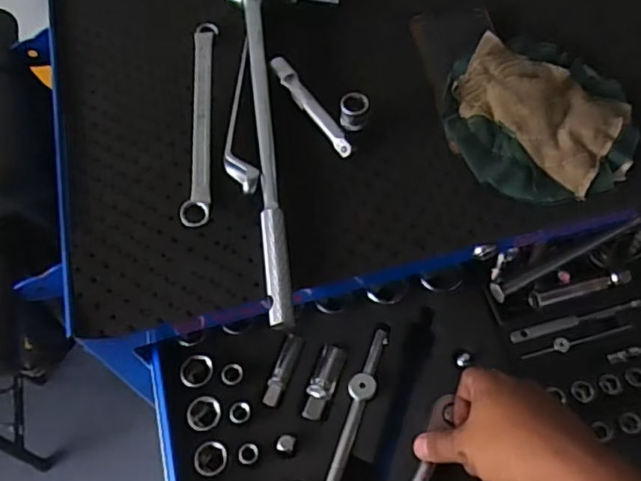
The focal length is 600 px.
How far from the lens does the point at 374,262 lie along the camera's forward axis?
19.02 inches

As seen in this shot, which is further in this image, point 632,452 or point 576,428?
point 632,452

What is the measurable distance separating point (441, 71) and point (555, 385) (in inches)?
11.77

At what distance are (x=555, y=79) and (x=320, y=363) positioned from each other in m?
0.33

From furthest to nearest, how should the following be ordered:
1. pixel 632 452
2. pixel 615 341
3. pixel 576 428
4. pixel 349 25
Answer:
pixel 349 25
pixel 615 341
pixel 632 452
pixel 576 428

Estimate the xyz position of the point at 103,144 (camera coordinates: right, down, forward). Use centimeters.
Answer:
(-19.4, -8.5, 54.1)

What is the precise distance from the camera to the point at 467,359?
51.3 cm

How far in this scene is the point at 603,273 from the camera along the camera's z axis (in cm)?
53.5

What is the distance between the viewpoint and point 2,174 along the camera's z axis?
1.788 ft

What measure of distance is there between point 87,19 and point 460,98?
0.39m

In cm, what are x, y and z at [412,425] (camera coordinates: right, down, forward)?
(7.5, 15.2, 48.6)

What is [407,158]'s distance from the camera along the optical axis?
1.713ft

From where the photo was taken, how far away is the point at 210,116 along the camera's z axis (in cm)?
53.3

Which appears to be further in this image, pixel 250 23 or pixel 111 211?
pixel 250 23

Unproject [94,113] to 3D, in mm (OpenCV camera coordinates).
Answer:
(-209, -117, 560)

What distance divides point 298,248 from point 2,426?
99.9 centimetres

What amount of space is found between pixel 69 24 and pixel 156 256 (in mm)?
291

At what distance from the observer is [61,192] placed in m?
0.51

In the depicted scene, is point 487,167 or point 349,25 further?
point 349,25

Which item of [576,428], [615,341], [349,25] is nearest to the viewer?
[576,428]

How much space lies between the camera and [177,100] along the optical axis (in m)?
0.57

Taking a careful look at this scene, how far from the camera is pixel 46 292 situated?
530 mm

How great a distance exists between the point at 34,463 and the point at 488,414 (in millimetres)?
1121
